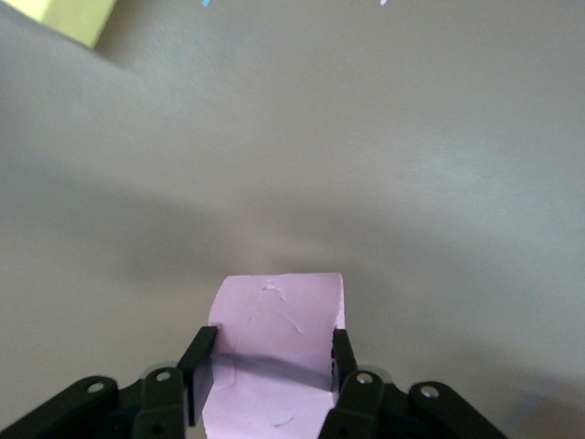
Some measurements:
Query: The point at (13,161) is how far from the point at (430,38)?
[A] 27.4 inches
[B] 13.3 inches
[C] 39.3 inches
[D] 19.1 inches
Result: [B] 13.3 inches
Query: what depth is the point at (544,208) at
[A] 18.2 inches
[B] 8.8 inches
[C] 12.7 inches
Result: [C] 12.7 inches
Query: From the camera, how far is the point at (570,88)?
[A] 16.8 inches
[B] 11.7 inches
Result: [B] 11.7 inches
Query: Estimate, in the real 3D scene, the distance from the point at (544,208) to the point at (189,135).
[A] 12.6 inches
[B] 20.9 inches
[C] 34.8 inches
Result: [A] 12.6 inches
Query: distance camera the point at (461,52)
[A] 22.3 inches
[B] 11.1 inches
Result: [B] 11.1 inches
Query: Tell me the distance from the viewpoint to the point at (527,101).
[A] 5.3 inches
[B] 1.1 inches
[C] 2.4 inches
[D] 11.7 inches
Result: [D] 11.7 inches
Query: Is it more than 20 inches from the camera to the point at (13,161)?
[A] No
[B] Yes
Result: [A] No
Query: Estimate the distance between the camera and the point at (430,38).
[A] 21.6 inches
[B] 10.9 inches
Result: [B] 10.9 inches
